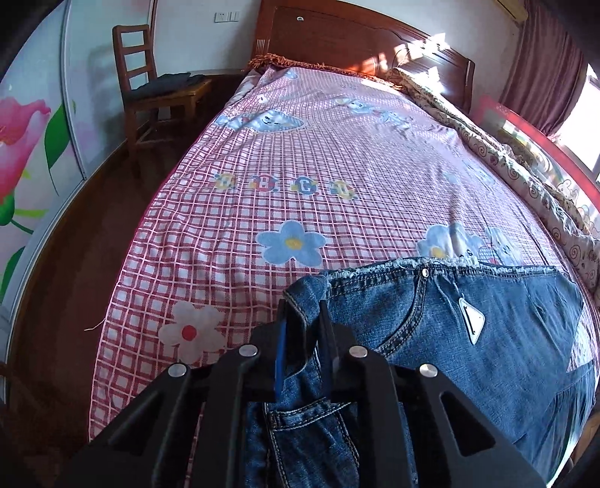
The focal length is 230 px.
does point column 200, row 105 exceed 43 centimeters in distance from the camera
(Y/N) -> Y.
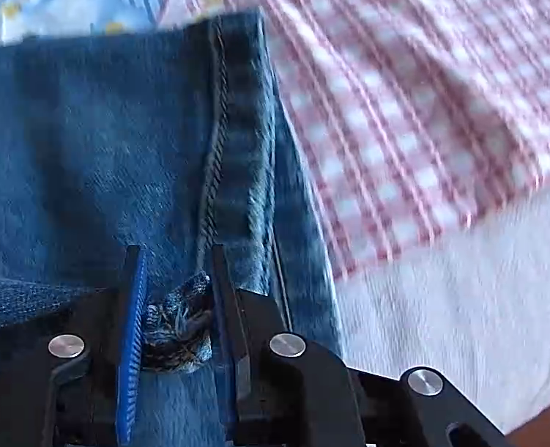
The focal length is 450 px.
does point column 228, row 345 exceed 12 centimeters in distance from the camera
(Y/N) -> N.
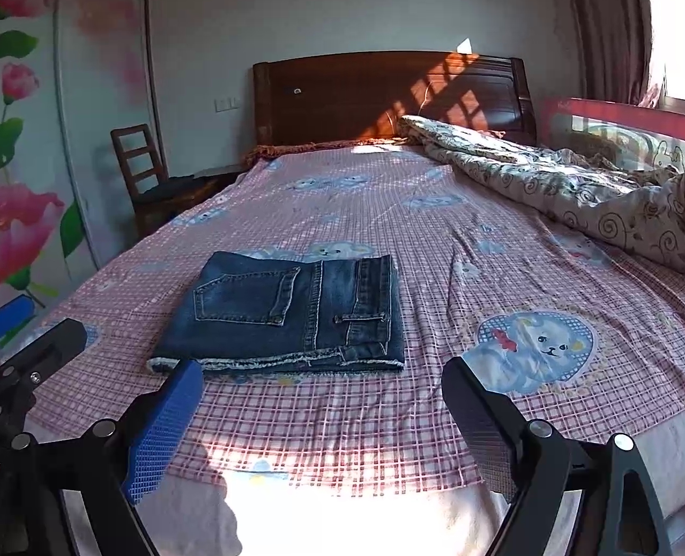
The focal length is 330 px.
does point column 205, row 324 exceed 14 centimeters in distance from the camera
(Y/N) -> Y.
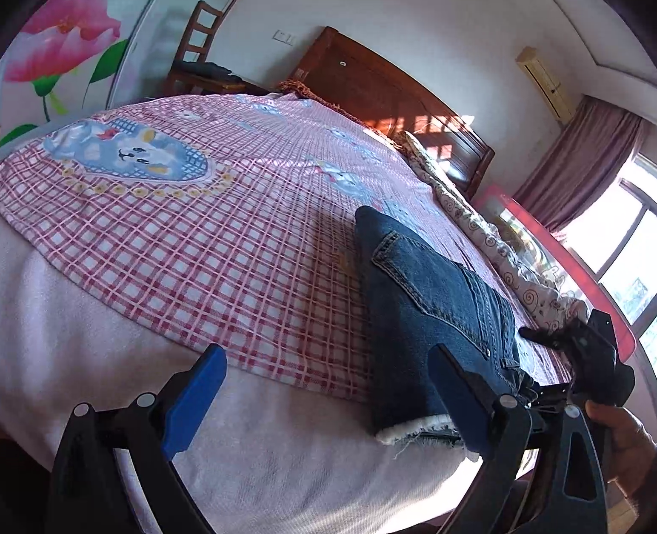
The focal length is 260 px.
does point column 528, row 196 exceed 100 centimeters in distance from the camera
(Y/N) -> Y.
